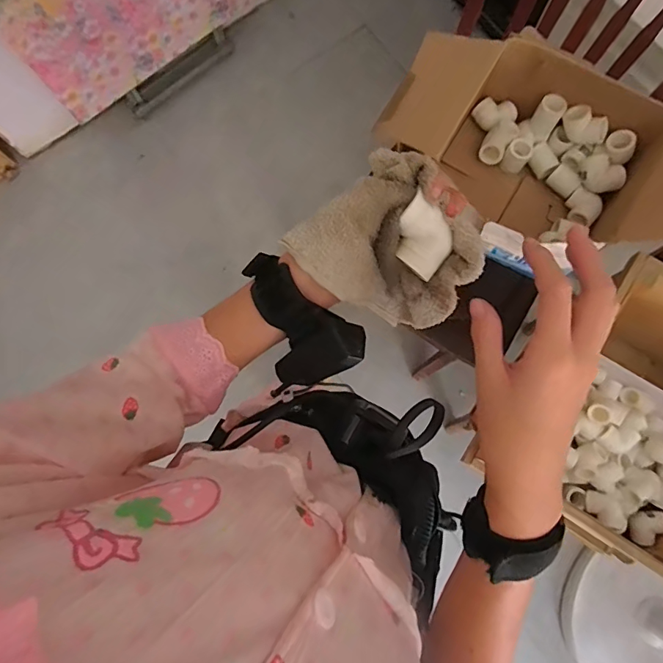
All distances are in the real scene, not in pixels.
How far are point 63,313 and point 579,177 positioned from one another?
5.535ft

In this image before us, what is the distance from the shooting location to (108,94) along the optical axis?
50.80 inches

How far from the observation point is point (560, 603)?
1222 millimetres

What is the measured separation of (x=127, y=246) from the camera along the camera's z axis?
5.374ft

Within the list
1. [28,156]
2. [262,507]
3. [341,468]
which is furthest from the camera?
[28,156]

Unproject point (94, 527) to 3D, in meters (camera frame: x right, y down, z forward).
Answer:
(-0.097, 0.080, 0.185)

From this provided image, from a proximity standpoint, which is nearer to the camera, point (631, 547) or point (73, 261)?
point (631, 547)

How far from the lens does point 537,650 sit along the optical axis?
48.58 inches

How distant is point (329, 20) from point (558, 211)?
1.149 m

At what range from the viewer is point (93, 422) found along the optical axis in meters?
0.256

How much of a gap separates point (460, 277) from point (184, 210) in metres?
1.500

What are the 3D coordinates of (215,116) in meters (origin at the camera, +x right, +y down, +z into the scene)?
(-0.374, -0.691, 1.453)

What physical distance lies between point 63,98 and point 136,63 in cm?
22.1

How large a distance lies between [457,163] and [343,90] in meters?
1.015

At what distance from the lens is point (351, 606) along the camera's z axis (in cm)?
21.9

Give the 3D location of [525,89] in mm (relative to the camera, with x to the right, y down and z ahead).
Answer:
(263, -329, 612)

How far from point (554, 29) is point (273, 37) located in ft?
3.146

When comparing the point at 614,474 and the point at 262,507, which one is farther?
the point at 614,474

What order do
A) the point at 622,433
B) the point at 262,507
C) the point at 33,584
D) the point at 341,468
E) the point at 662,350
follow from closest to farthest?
the point at 33,584, the point at 262,507, the point at 341,468, the point at 622,433, the point at 662,350

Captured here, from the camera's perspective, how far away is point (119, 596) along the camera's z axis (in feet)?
0.540

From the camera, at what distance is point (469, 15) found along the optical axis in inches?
30.06

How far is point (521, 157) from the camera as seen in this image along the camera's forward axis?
635mm

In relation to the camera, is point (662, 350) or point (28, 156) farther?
point (28, 156)
